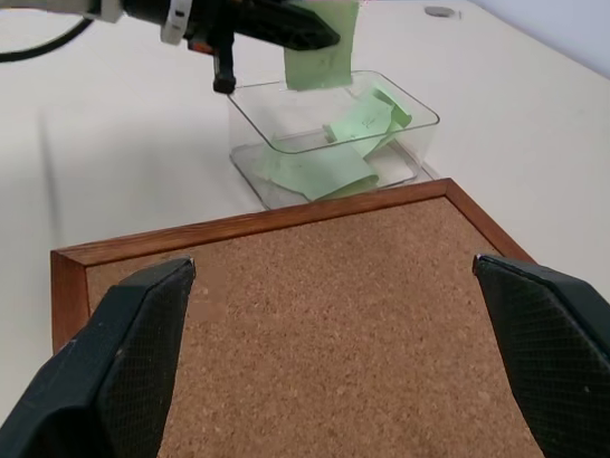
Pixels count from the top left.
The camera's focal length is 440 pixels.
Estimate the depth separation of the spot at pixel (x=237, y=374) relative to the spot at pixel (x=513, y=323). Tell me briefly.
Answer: The spot at pixel (x=237, y=374) is 135 millimetres farther back.
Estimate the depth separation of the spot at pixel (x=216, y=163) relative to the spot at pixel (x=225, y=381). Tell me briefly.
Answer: The spot at pixel (x=216, y=163) is 154 millimetres farther back.
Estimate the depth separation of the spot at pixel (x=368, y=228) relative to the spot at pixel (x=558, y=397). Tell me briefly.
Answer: The spot at pixel (x=368, y=228) is 248 millimetres farther back.
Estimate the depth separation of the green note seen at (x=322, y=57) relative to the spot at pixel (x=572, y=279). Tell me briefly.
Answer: The green note seen at (x=322, y=57) is 233 millimetres farther back.
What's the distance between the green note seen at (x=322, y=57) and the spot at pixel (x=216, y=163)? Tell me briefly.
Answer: Best guess: 127 millimetres.
